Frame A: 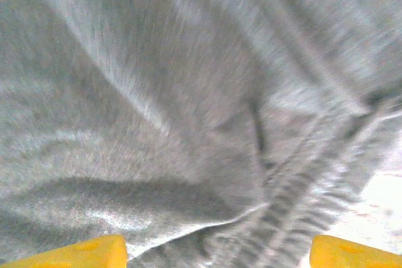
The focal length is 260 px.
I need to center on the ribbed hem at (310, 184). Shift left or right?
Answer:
right
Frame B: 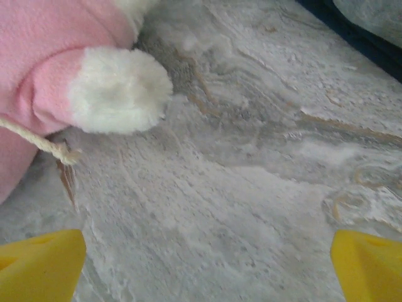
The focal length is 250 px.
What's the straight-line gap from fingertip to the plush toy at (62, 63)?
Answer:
11.7 cm
